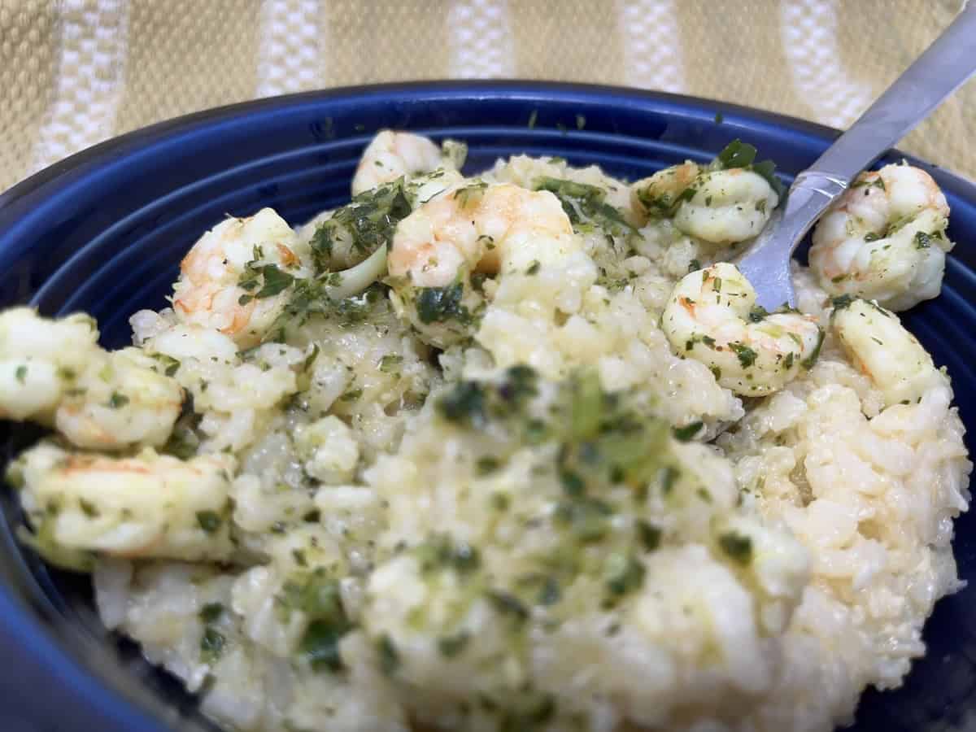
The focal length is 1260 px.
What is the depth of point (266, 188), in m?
0.348
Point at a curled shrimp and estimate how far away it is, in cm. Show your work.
Location: (125, 504)
Edge pixels: (21, 494), (228, 512)
Size in pixels = sqrt((228 - 21)^2 + (512 - 494)^2) = 208 px
Physical size: about 4.0 cm
Distance from the camera = focal length * physical size / size in pixels = 1260 * 4.0 / 208 = 24.2 cm
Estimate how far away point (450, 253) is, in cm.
28.4
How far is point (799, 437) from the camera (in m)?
0.299
